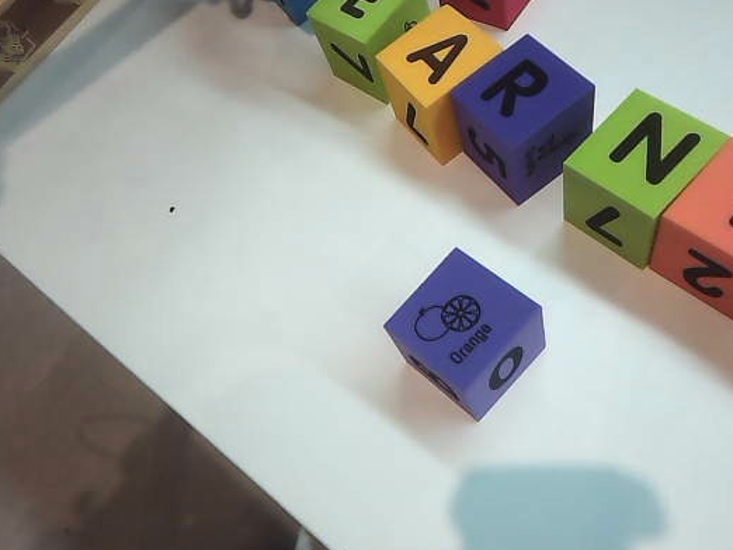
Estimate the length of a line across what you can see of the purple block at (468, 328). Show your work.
True size: about 6.6 cm
Opposite edges: (420, 285), (519, 374)
Size in the image = sqrt((519 - 420)^2 + (374 - 285)^2) = 133 px
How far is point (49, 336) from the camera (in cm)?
141.1
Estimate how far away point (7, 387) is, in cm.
139.8
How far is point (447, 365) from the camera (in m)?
0.283
